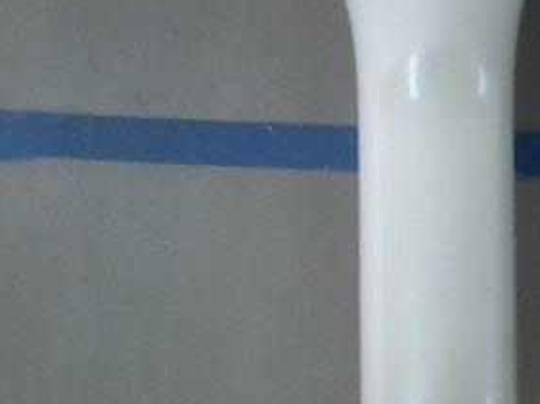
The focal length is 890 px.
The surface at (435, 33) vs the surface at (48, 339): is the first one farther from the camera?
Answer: No.
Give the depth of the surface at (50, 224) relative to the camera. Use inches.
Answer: 8.1
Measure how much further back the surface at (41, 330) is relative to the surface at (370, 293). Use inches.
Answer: 3.7
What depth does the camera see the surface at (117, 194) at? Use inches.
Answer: 7.9
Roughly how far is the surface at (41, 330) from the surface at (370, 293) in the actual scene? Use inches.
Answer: 4.5
